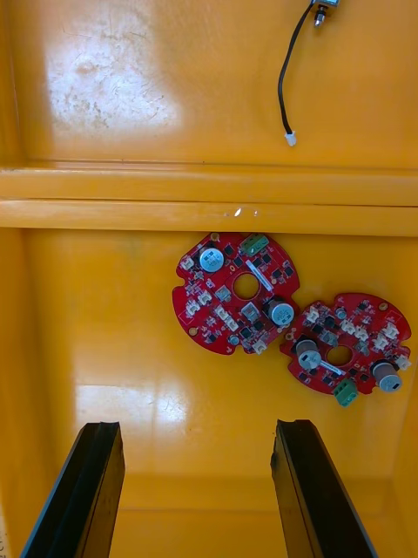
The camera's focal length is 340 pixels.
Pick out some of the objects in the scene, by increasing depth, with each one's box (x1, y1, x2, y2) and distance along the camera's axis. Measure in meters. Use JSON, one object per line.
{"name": "yellow plastic bin", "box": [0, 0, 418, 558], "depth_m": 0.228}
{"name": "red circuit board", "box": [172, 233, 300, 355], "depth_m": 0.246}
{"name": "red circuit board", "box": [280, 293, 411, 394], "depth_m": 0.250}

